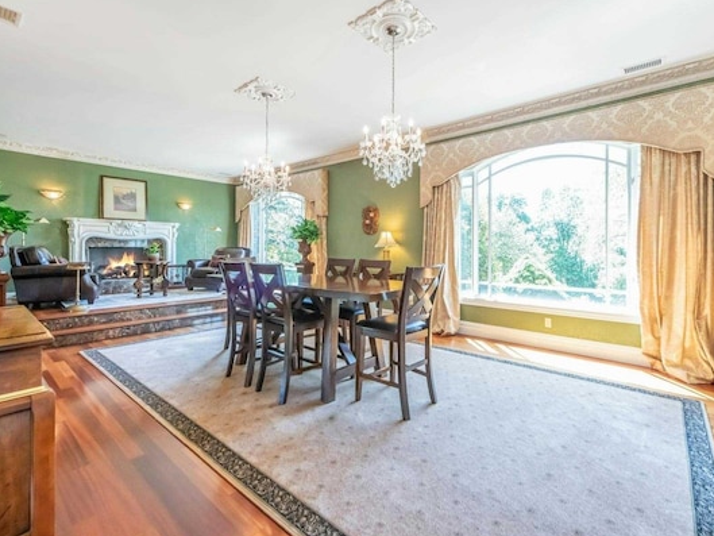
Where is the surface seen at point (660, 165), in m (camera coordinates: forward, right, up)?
(3.21, 2.91, 0.98)

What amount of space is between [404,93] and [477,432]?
3.34m

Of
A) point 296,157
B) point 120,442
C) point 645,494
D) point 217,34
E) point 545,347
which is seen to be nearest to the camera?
point 645,494

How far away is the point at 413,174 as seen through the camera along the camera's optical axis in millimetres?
5227

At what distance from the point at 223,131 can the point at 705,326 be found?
6129mm

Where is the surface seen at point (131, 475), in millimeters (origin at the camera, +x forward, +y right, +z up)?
(1968, -1142, -1060)

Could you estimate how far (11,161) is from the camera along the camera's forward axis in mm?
6437

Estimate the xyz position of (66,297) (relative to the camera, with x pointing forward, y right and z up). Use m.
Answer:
(5.50, -4.11, -0.41)

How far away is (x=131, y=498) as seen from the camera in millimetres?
1792

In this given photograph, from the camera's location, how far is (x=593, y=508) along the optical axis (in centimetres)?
159

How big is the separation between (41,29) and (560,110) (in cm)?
475

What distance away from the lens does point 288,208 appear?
27.0 ft

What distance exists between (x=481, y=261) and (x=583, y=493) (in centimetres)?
343

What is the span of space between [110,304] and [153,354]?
223cm

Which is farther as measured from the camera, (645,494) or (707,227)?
(707,227)

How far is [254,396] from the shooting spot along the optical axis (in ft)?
9.65

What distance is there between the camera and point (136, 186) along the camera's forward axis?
7.71 m

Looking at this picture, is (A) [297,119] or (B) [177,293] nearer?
(A) [297,119]

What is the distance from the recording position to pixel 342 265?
13.2ft

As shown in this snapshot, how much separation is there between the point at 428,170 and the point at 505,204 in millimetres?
1139

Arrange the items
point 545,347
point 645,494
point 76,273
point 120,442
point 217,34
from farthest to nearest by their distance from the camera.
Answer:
point 76,273
point 545,347
point 217,34
point 120,442
point 645,494

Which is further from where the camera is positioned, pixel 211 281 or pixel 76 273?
pixel 211 281

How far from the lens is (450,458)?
2018 millimetres
